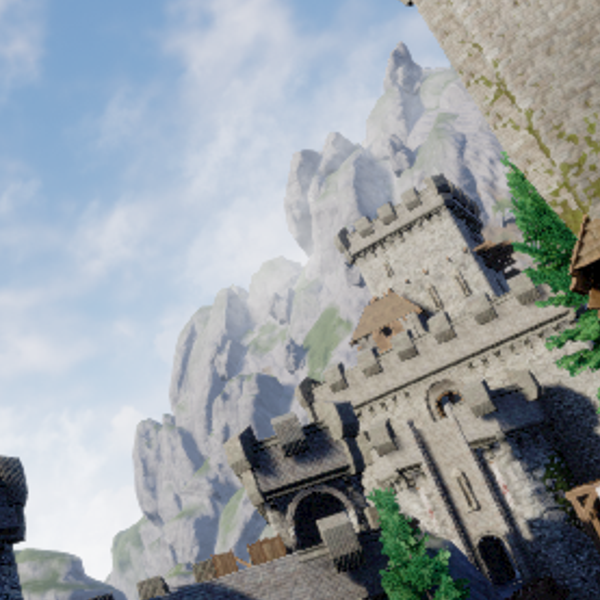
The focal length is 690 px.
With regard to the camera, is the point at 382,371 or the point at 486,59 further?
the point at 382,371

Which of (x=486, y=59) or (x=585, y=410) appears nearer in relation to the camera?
(x=486, y=59)

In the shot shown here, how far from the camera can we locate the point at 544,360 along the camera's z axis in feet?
167

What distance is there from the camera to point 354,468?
36.7 meters

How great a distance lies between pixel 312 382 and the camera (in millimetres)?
59842

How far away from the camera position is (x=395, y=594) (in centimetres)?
2624

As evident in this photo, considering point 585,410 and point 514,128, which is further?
point 585,410

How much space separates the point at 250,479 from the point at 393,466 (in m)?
15.9

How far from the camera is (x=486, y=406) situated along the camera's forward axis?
155 ft

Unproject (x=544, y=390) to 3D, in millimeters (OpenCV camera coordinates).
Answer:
(15373, 6083, 50641)

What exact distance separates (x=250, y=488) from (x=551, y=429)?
22.5m

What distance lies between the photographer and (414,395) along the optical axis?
5447 centimetres

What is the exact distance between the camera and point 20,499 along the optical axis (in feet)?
86.1

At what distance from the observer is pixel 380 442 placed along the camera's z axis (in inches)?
1960

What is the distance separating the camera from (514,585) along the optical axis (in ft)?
148

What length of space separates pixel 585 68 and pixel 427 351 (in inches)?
1523

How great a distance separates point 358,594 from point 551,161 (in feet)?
69.8

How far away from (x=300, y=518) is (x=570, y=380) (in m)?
21.1

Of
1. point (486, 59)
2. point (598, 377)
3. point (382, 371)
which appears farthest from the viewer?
point (382, 371)

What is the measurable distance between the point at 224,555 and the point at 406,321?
35216 mm

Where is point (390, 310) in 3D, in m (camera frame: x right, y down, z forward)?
(7.55, 1.06, 67.55)

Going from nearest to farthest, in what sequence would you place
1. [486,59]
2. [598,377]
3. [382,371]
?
[486,59] → [598,377] → [382,371]

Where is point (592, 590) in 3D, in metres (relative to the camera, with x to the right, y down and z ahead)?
(16.02, 16.76, 44.55)
